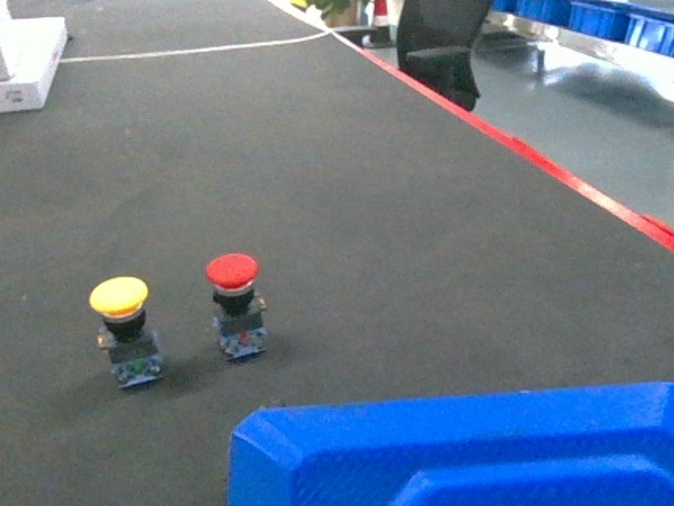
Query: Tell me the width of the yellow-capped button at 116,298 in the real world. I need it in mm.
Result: Approximately 39 mm
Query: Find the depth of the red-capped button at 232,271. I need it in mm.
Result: Approximately 467 mm
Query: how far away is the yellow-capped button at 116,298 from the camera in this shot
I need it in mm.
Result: Approximately 438 mm
